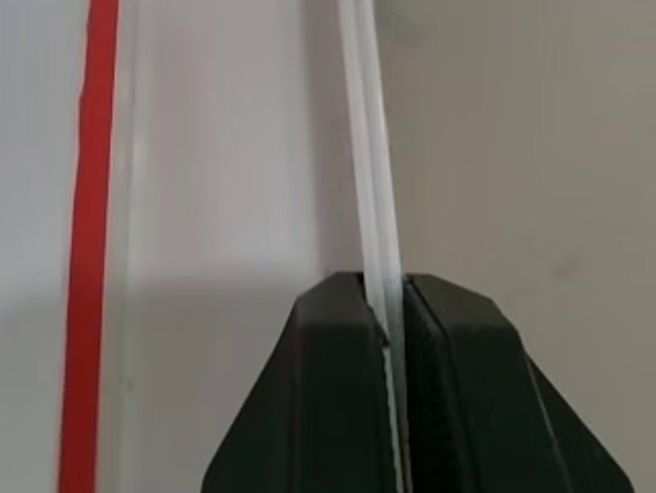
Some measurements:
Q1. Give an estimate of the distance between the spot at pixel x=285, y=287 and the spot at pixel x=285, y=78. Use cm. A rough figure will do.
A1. 4 centimetres

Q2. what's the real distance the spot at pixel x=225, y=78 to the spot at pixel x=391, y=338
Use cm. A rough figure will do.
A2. 6 centimetres

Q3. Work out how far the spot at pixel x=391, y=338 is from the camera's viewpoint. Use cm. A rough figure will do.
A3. 9 centimetres

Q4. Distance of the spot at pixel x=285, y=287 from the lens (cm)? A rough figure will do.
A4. 11 centimetres

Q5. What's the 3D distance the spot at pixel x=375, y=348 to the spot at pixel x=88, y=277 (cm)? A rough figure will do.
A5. 5 centimetres

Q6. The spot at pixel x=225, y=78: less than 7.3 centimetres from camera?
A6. no

